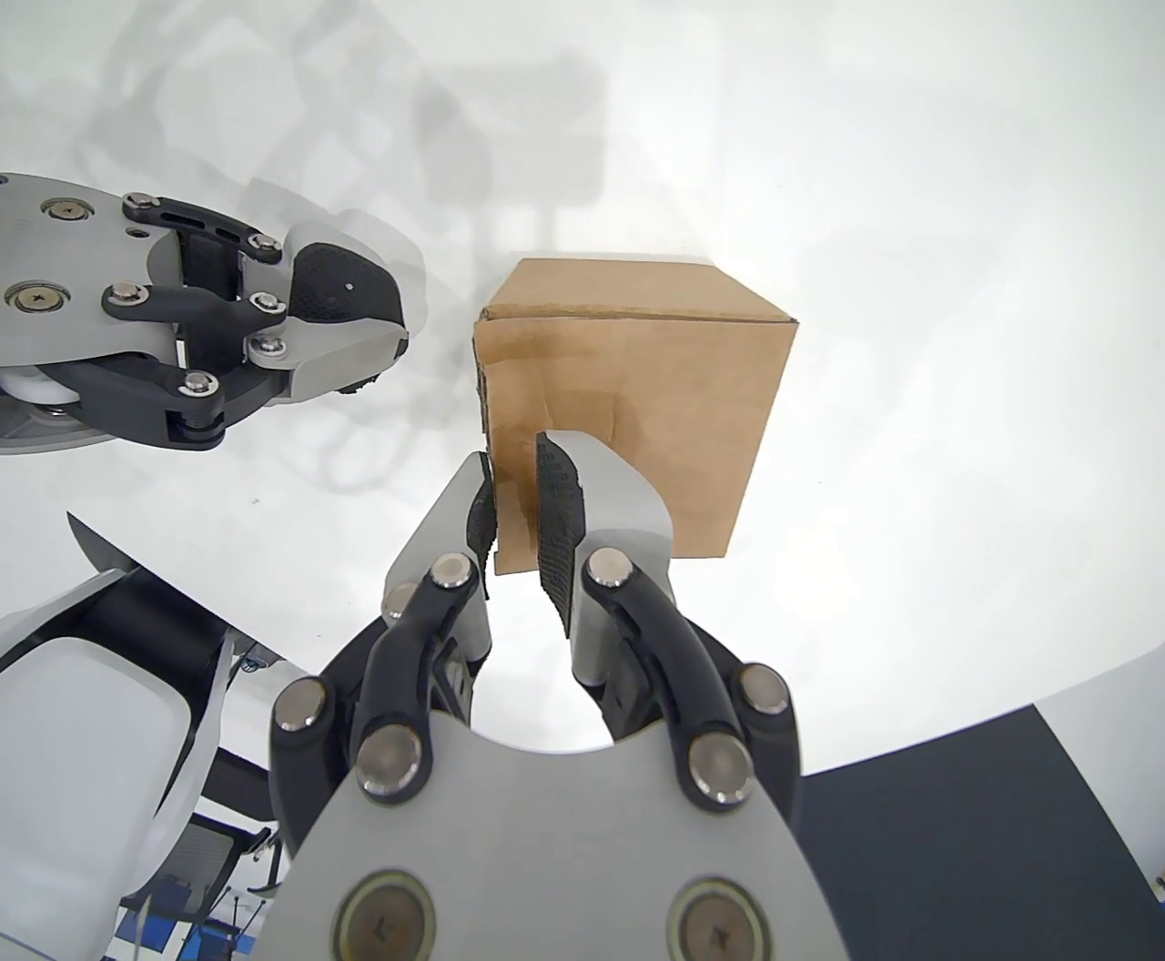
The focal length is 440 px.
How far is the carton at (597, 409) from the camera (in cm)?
12.2
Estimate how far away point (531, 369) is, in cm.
11.7
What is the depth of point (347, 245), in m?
0.138
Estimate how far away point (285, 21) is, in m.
0.137
